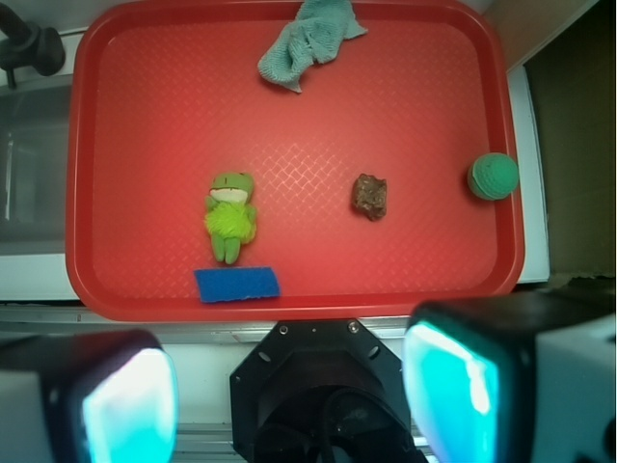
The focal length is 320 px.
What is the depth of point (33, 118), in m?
0.293
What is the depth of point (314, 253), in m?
0.288
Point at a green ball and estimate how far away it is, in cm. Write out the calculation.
Pixel: (493, 177)
Edge pixels: (468, 177), (519, 177)
Span in pixels = 519 − 468 = 51 px
True span ≈ 4.2 cm
Depth = focal length × true span / span in pixels = 320 × 4.2 / 51 = 26.4 cm
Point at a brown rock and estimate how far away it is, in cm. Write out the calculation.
Pixel: (370, 195)
Edge pixels: (367, 218), (370, 174)
Span in pixels = √((370 − 367)² + (218 − 174)²) = 44 px
True span ≈ 3.8 cm
Depth = focal length × true span / span in pixels = 320 × 3.8 / 44 = 27.6 cm
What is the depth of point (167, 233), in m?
0.285
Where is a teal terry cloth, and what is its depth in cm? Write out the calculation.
Pixel: (308, 40)
Edge pixels: (291, 22), (327, 62)
Span in pixels = √((327 − 291)² + (62 − 22)²) = 54 px
True span ≈ 5.1 cm
Depth = focal length × true span / span in pixels = 320 × 5.1 / 54 = 30.2 cm
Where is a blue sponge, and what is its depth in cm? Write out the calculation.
Pixel: (237, 285)
Edge pixels: (198, 287), (277, 281)
Span in pixels = √((277 − 198)² + (287 − 281)²) = 79 px
True span ≈ 6.8 cm
Depth = focal length × true span / span in pixels = 320 × 6.8 / 79 = 27.5 cm
